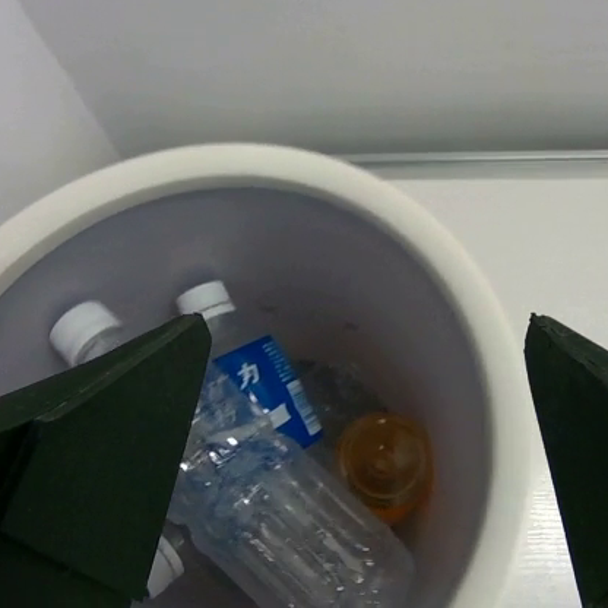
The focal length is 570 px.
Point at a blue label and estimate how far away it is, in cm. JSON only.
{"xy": [259, 370], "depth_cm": 31.9}
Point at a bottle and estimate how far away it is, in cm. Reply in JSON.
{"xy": [259, 506], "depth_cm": 26.0}
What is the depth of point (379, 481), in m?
0.35
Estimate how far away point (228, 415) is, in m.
0.29
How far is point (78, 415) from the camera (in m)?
0.09
